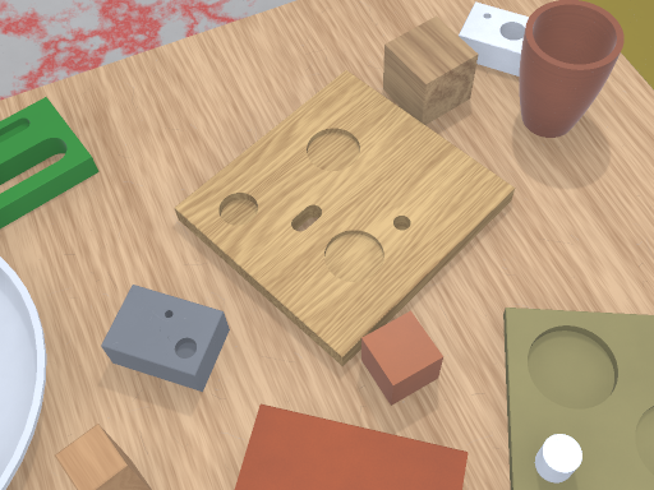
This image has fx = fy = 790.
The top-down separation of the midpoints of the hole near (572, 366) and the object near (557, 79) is 8.0 inches.
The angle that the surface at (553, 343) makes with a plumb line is 90°.
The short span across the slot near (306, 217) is 0.5 inches.
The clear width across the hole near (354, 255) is 1.6 inches.
